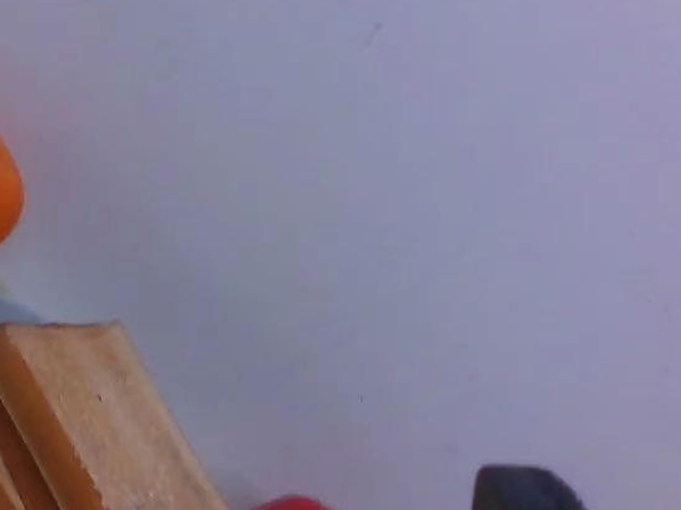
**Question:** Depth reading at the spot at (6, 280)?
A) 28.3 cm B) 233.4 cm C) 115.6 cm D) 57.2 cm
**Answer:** D)

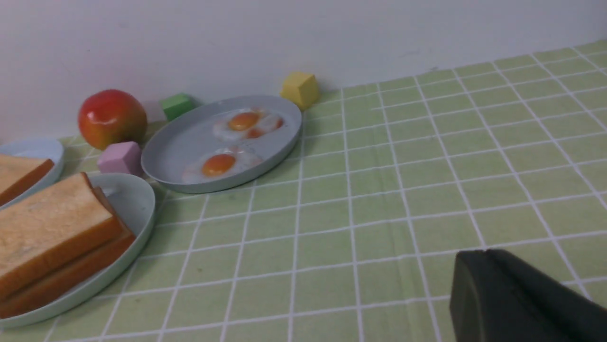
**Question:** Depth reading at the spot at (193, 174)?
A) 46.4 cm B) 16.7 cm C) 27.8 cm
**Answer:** A)

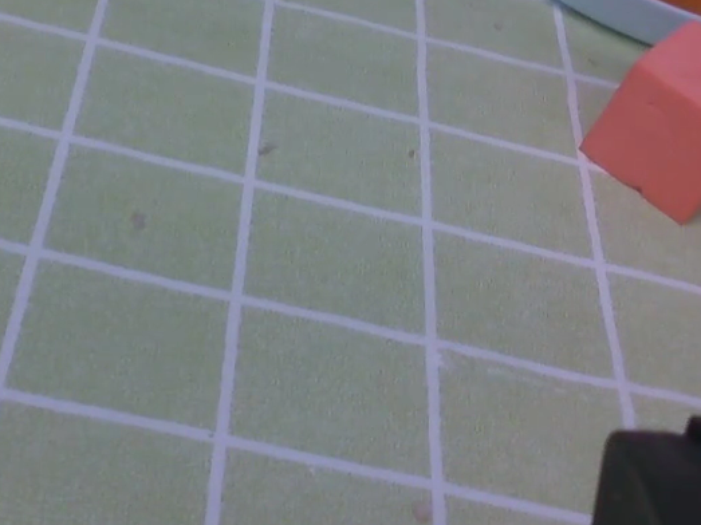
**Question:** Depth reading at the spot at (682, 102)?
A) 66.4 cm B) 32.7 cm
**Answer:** B)

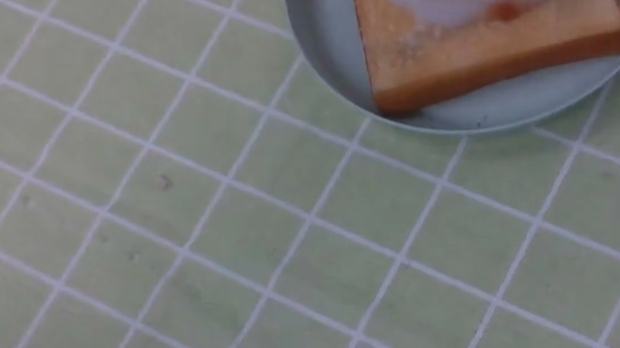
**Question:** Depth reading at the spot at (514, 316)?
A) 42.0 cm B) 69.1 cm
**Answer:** A)

